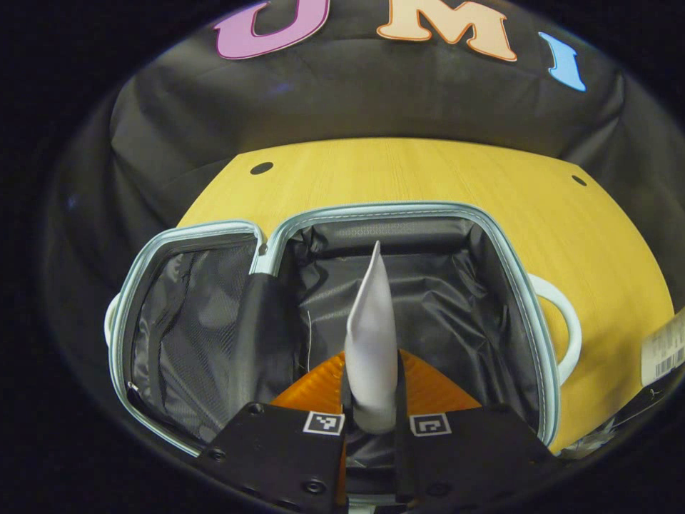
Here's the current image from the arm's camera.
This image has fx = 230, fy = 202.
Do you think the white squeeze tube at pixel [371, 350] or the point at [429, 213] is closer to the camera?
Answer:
white squeeze tube at pixel [371, 350]
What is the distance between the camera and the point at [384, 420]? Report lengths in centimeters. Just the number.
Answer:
7.8
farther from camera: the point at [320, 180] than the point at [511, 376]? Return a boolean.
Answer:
true
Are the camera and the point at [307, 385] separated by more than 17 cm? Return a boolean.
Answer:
false
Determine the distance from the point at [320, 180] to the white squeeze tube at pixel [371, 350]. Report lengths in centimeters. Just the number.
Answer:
38.1
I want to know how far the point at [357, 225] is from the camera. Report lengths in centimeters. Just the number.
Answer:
23.4
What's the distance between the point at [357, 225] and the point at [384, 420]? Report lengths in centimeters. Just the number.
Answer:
19.9
